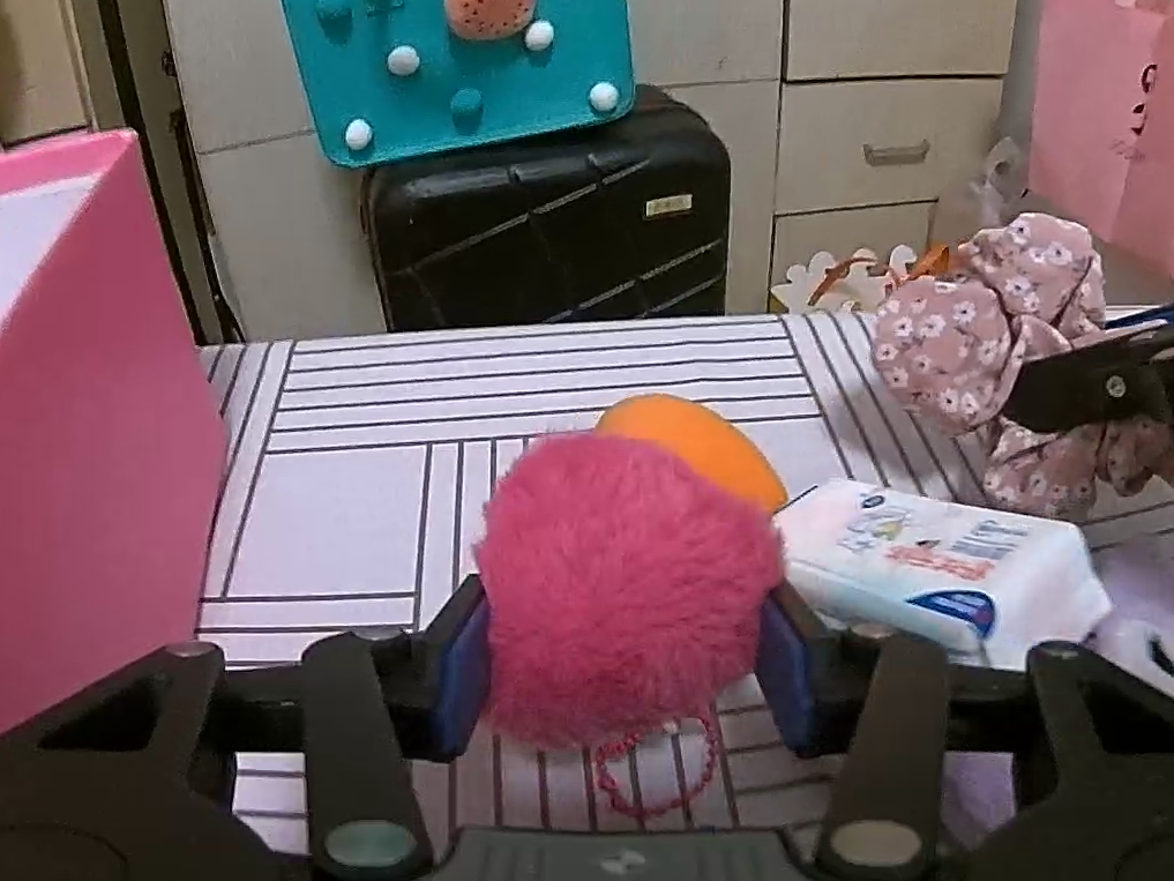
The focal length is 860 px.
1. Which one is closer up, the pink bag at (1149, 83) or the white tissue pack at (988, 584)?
white tissue pack
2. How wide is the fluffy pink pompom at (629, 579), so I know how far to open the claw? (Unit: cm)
5.0
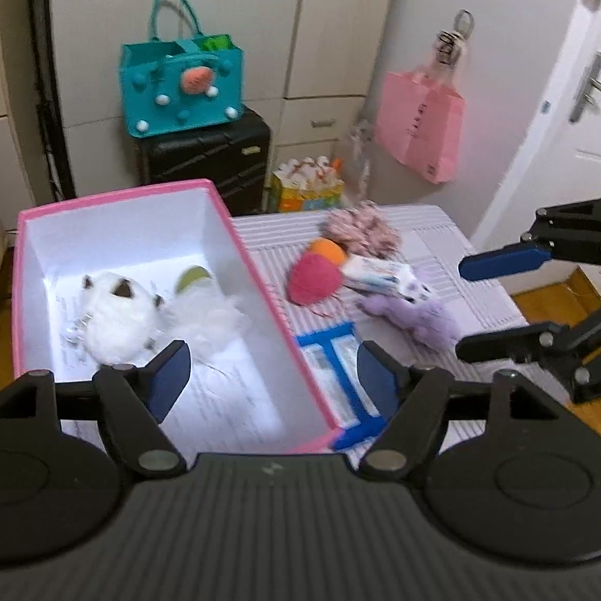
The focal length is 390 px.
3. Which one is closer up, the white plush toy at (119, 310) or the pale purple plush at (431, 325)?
white plush toy
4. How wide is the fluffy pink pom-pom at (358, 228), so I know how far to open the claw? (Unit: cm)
9.5
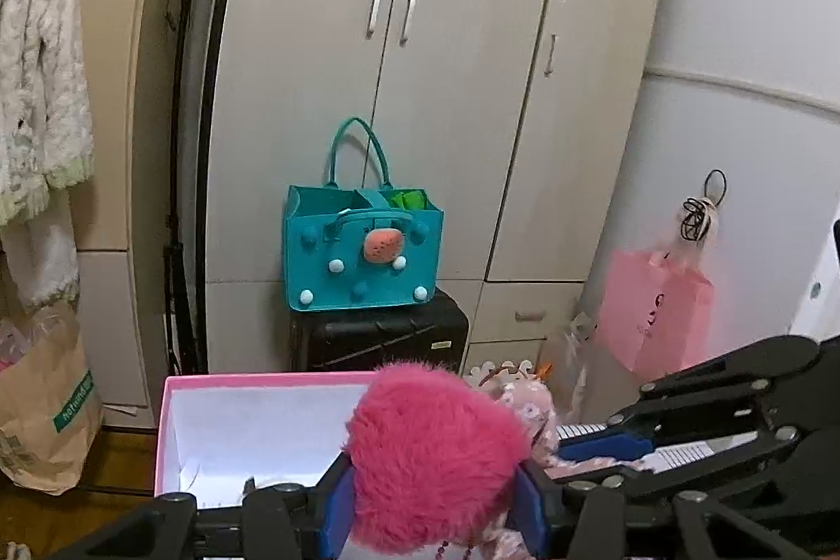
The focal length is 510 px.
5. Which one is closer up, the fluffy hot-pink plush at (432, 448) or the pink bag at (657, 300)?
fluffy hot-pink plush
